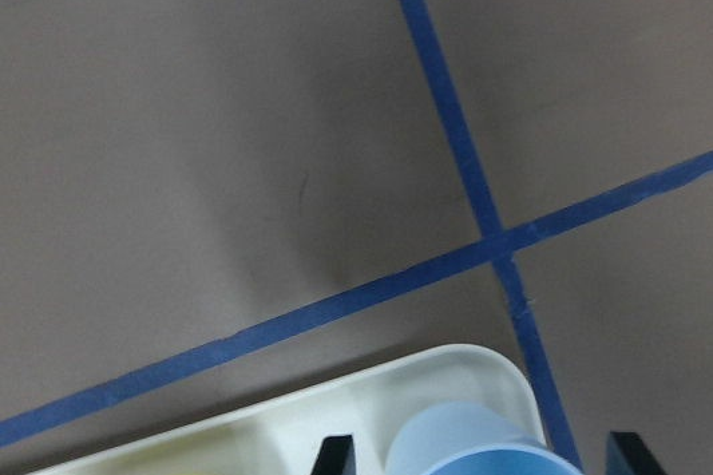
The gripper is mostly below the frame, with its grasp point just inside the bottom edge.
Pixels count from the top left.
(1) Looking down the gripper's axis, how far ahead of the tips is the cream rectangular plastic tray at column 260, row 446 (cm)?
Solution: Still 9.5 centimetres.
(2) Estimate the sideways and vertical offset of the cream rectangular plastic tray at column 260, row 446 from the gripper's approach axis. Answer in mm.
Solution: The gripper should go 85 millimetres left and 40 millimetres down.
